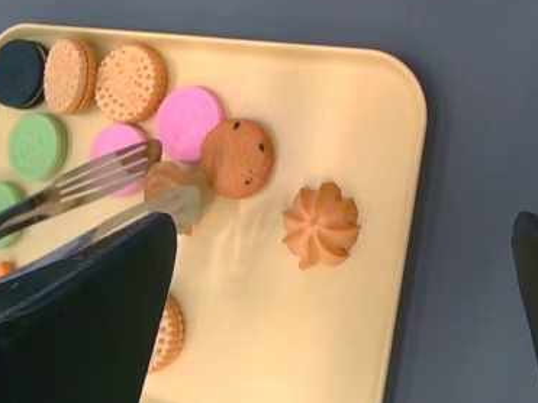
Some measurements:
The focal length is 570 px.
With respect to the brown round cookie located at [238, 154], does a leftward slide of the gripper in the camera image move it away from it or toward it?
Toward it.
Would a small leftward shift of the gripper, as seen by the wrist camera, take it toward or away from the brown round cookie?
Toward.
